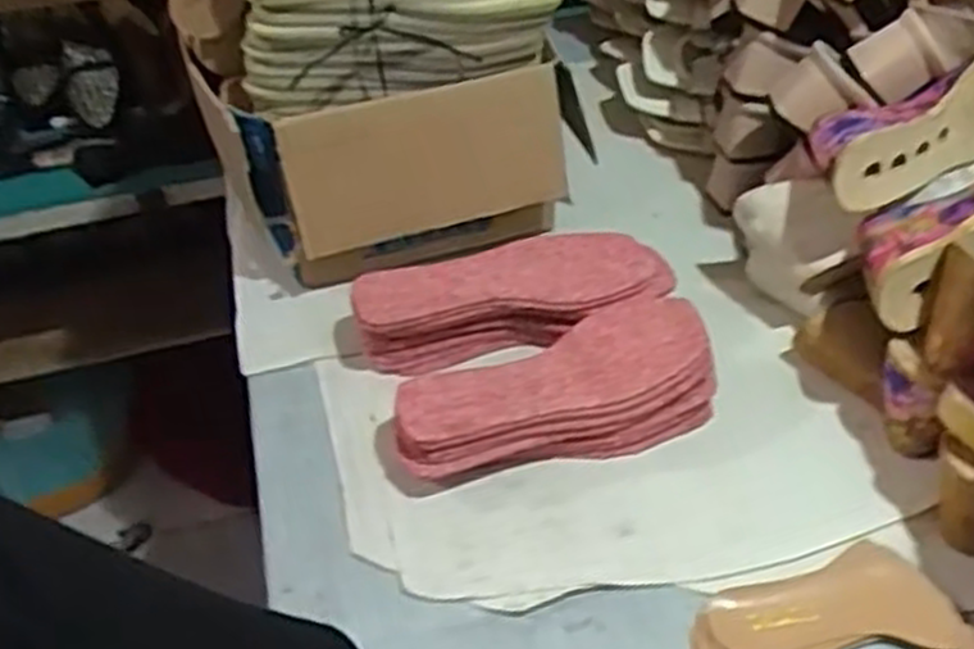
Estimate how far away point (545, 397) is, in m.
0.707
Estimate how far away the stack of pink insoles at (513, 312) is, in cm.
82.3
